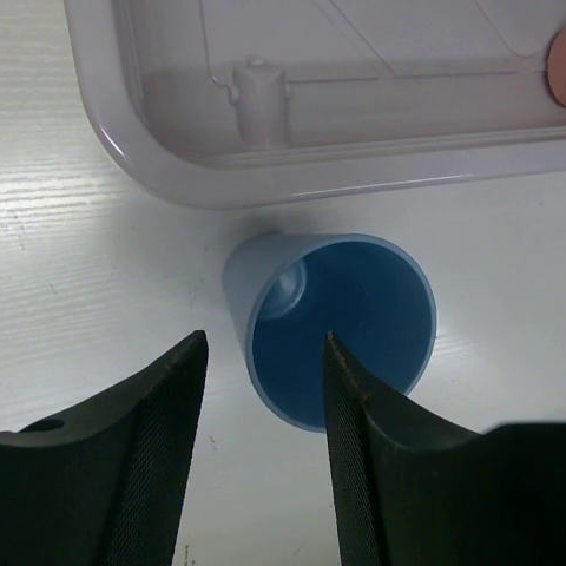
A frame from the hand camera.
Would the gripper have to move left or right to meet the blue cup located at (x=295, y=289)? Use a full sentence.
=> To bring the tool in line with the blue cup located at (x=295, y=289), nudge it right.
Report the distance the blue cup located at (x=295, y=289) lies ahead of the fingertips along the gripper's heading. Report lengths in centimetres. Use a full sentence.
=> The forward distance from the fingertips along the approach axis to the blue cup located at (x=295, y=289) is 11.8 cm.
